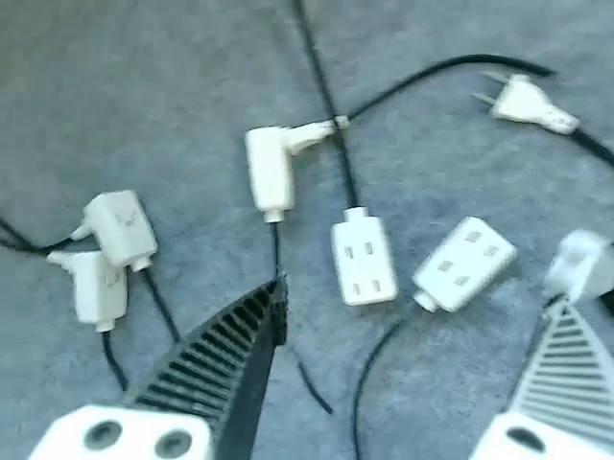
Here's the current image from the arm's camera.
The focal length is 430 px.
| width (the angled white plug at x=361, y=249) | 1.3in. |
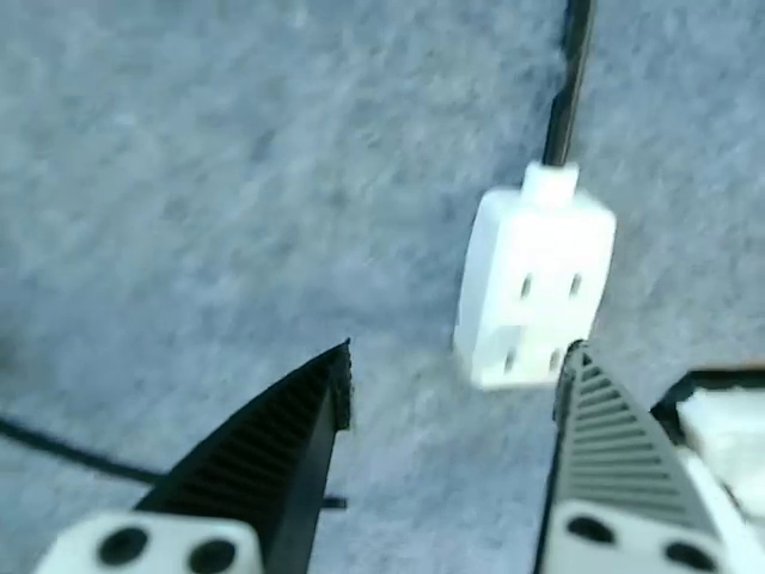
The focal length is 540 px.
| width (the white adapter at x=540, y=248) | 1.3in. |
